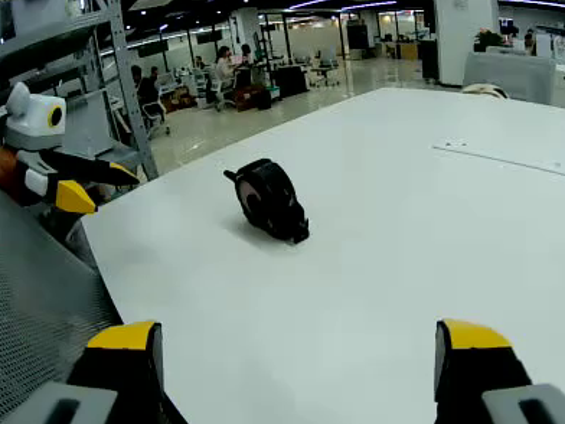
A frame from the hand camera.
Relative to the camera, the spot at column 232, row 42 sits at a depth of 496 cm.
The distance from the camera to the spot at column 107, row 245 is 43 cm.
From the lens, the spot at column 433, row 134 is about 60 cm away.
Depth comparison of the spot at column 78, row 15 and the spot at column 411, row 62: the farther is the spot at column 411, row 62.
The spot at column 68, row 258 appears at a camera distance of 32 cm.
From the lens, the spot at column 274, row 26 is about 486 cm away.
